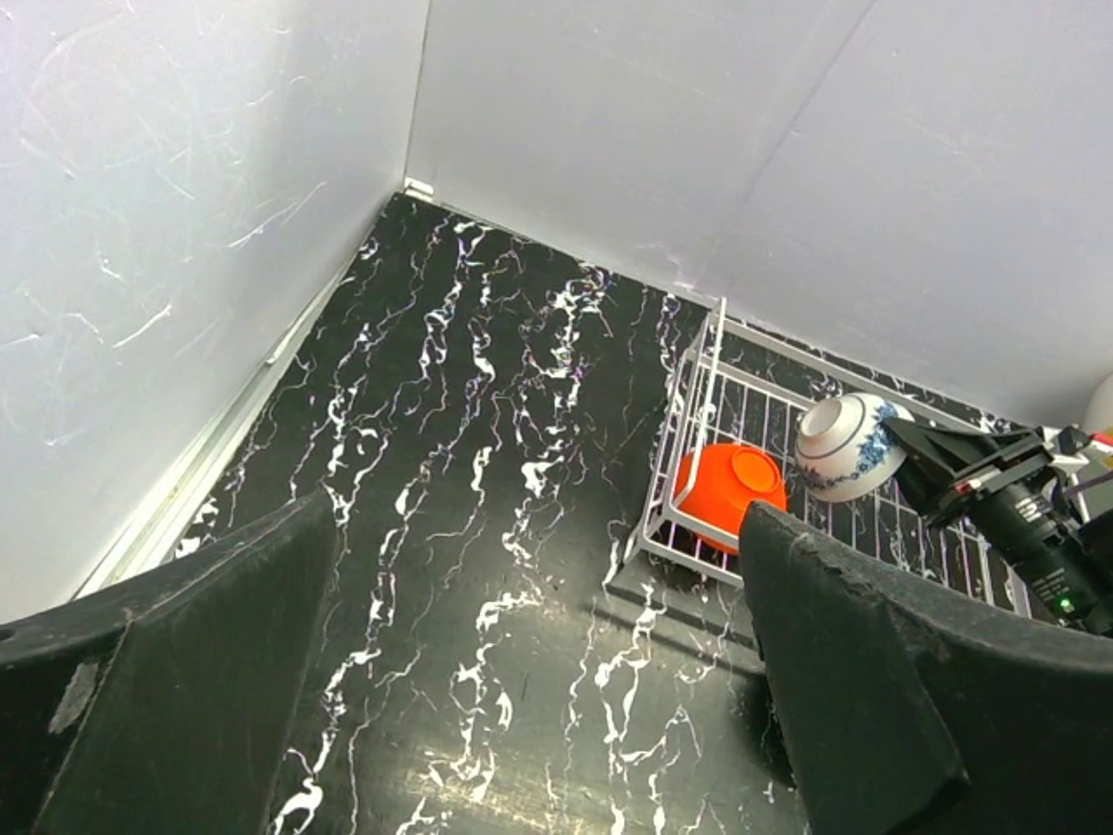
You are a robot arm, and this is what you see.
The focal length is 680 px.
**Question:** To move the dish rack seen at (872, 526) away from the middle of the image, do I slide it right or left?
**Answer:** Right

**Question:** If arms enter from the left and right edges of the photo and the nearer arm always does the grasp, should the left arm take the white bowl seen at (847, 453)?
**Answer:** No

